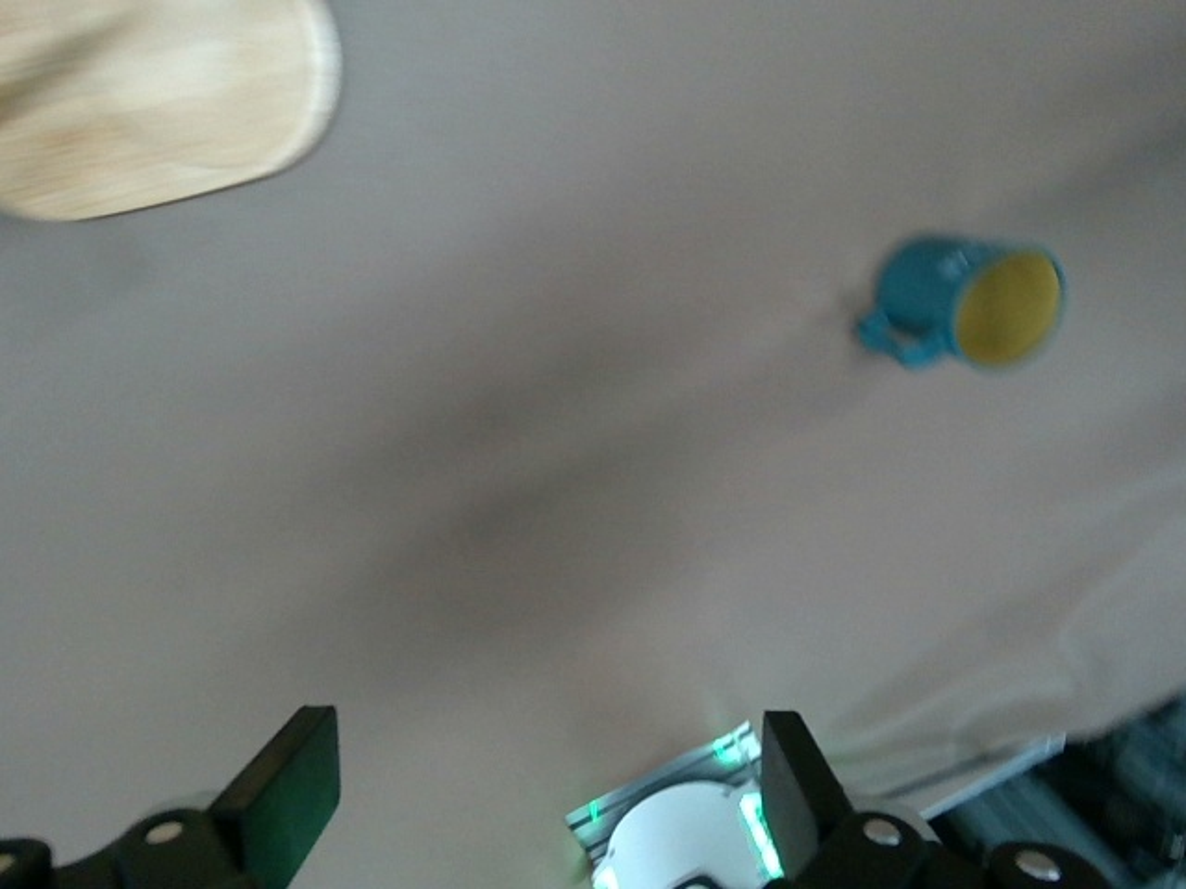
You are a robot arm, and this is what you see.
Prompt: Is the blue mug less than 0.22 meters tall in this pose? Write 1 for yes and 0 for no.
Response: 1

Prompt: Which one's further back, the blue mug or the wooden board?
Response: blue mug

